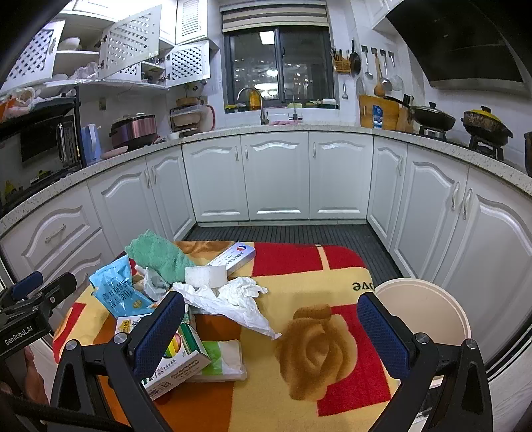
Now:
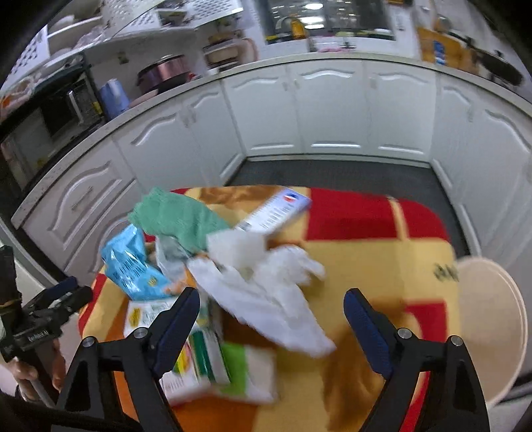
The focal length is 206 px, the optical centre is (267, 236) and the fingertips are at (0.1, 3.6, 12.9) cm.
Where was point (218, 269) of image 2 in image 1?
[193, 288]
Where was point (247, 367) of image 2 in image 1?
[221, 354]
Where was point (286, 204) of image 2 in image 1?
[239, 252]
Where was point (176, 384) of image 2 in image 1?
[168, 365]
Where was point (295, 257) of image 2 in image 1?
[248, 282]
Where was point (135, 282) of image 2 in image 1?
[121, 304]
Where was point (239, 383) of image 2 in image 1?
[216, 365]
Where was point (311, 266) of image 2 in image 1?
[260, 288]
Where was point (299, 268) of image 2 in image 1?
[251, 288]
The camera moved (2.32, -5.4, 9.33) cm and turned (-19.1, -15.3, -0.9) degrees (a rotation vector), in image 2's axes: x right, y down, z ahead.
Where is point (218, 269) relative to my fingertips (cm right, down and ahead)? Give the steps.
Match in image 1: (193, 288)
Lens distortion: too large to triangulate
Depth by eye ≈ 19.5 cm
Right of the camera ≈ -4.8 cm
Down from the camera ≈ 3.2 cm
From the fingertips = (right, down, depth) - fingertips = (-4.8, 3.2, 19.5) - (0.1, 3.6, 12.9) = (-4.9, -0.4, 6.6) cm
Would closing now pinch that exact spot? no
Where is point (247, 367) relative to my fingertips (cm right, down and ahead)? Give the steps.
Match in image 1: (221, 354)
Lens distortion: significant, but it mostly cancels in the depth
Without the rotation = (221, 354) rotated by (19.1, 15.3, 0.9) degrees = (278, 273)
Shift in y = 273 - 367 = -94 px
Pixels from centre = 273 - 236 = 37 px
Depth = (focal length · move down - pixels from centre · move ahead) / shift = (206 · (-5.4) - 37 · 9.33) / (-94) = (-1112.4 - 345.21) / (-94) = -1457.61 / (-94) = 15.5 cm
Right of the camera ≈ -1.8 cm
Down from the camera ≈ 11.7 cm
From the fingertips = (right, down, depth) - fingertips = (-1.8, 11.7, 15.5) - (0.1, 3.6, 12.9) = (-1.9, 8.1, 2.6) cm
Would closing now pinch that exact spot? no
